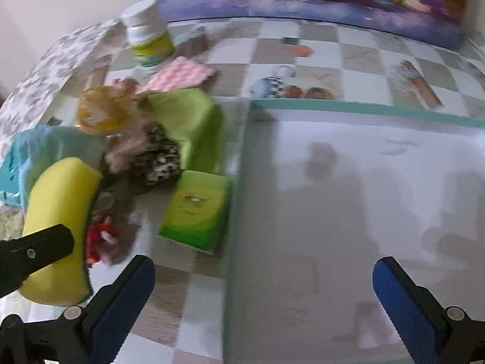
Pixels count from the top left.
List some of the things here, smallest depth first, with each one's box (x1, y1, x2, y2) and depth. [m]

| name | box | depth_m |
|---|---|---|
| yellow sponge | [19, 157, 101, 306] | 0.127 |
| green box | [158, 170, 229, 254] | 0.200 |
| red toy figure | [86, 214, 118, 268] | 0.200 |
| green cloth | [141, 88, 223, 174] | 0.232 |
| pink checkered cloth | [136, 57, 217, 95] | 0.309 |

